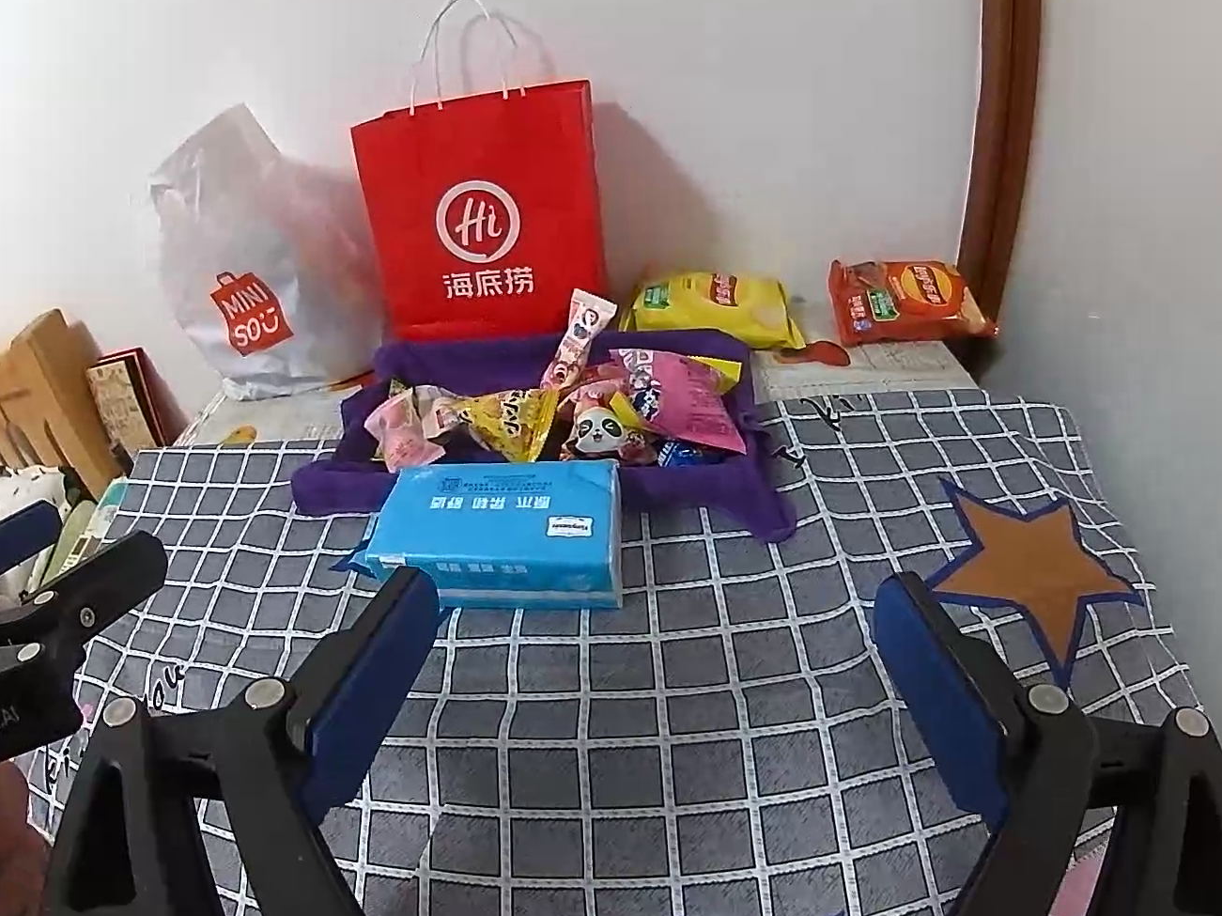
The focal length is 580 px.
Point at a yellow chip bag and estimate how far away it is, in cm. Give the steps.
Position in the image: (747, 309)
Opposite edges: (634, 300), (789, 316)
Size in the image = √((789 - 634)² + (316 - 300)²) = 156 px
True size ≈ 16.3 cm
Depth = focal length · true size / size in the image = 580 · 16.3 / 156 = 60.6 cm
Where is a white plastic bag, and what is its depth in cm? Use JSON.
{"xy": [267, 245], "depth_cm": 45.2}
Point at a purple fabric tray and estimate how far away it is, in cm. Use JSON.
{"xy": [345, 483], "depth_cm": 39.6}
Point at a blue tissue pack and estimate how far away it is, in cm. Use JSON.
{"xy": [496, 534], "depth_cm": 32.7}
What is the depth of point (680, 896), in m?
0.206
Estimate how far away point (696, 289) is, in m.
0.610
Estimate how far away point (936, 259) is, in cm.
67.2
